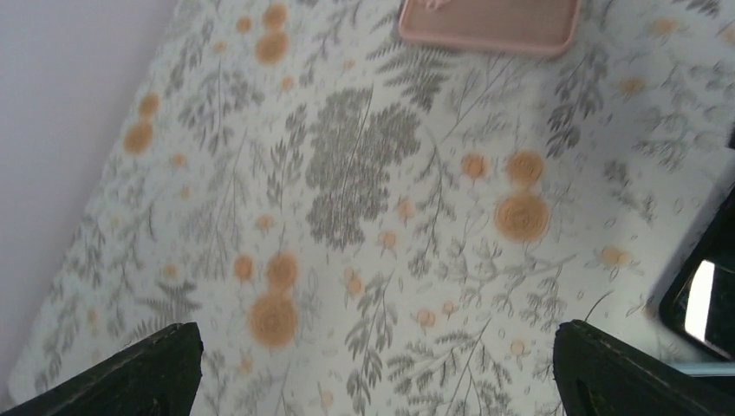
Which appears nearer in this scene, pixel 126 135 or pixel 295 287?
pixel 295 287

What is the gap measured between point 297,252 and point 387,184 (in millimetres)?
99

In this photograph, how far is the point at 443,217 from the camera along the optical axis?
305 millimetres

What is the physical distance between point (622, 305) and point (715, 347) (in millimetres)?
52

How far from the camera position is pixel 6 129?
338 mm

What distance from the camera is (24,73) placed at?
34.1cm

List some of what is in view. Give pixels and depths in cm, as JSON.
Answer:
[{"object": "pink case", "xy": [491, 22], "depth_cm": 33.7}]

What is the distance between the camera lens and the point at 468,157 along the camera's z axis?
31.3 centimetres

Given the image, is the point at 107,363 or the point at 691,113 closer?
the point at 107,363

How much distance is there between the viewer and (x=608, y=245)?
0.880 ft

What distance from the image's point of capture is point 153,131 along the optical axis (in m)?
0.414

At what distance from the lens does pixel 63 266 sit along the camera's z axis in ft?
1.298

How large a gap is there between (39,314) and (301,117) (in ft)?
1.123

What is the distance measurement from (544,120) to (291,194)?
0.227 metres

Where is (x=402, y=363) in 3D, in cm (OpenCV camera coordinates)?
(2.5, 11.8, 28.3)

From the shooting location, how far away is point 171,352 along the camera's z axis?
3.24 inches

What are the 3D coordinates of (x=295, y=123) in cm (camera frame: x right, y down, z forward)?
(-7.1, -8.1, 36.6)

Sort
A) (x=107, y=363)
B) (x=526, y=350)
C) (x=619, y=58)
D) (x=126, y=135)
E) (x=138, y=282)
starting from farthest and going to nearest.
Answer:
(x=126, y=135)
(x=138, y=282)
(x=619, y=58)
(x=526, y=350)
(x=107, y=363)
